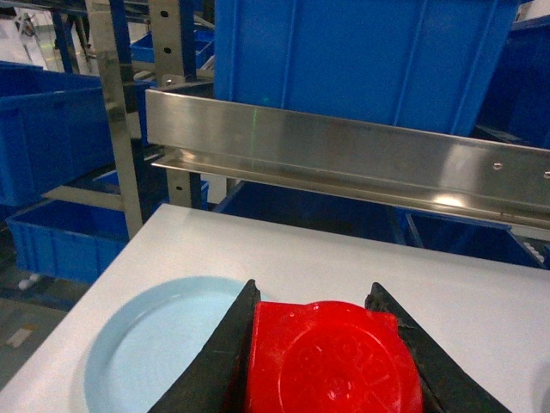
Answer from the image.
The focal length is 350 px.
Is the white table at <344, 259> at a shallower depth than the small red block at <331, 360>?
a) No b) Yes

a

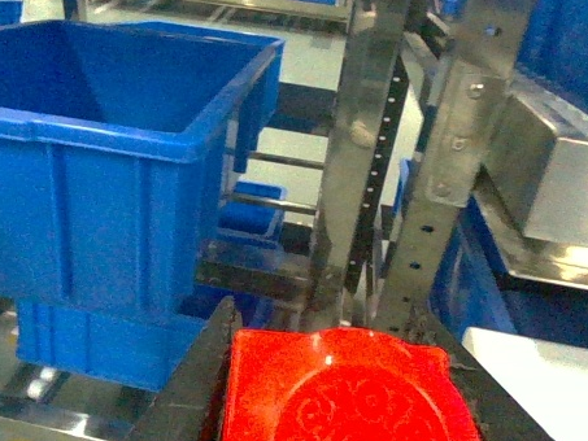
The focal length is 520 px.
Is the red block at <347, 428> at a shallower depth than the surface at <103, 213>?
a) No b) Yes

b

